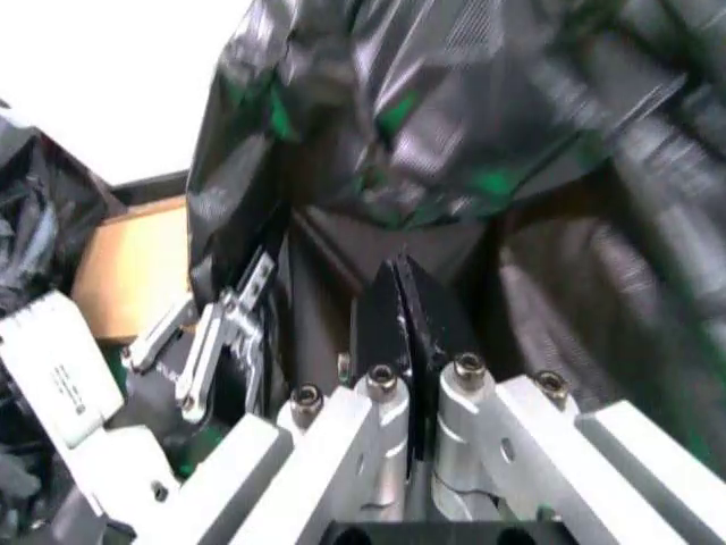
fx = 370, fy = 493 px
Question: Is it the case that point x=100, y=291 lies farther from the camera than point x=121, y=25?
Answer: yes

Question: Estimate the camera's range to point x=27, y=182.
Answer: Its depth is about 67.7cm.

Question: Checking: how far is point x=89, y=43 from point x=100, y=291?
Answer: Estimated: 33.4cm.

Question: Is point x=89, y=43 in excess of 30cm from the lens?
Answer: yes

Question: How far from the camera would you say point x=86, y=295 is?
Answer: Depth: 68.7cm.

Question: Estimate the camera's range to point x=55, y=277.
Answer: Close to 67.2cm.

Question: How far back from the lens is point x=56, y=201?
Answer: Around 67.8cm.

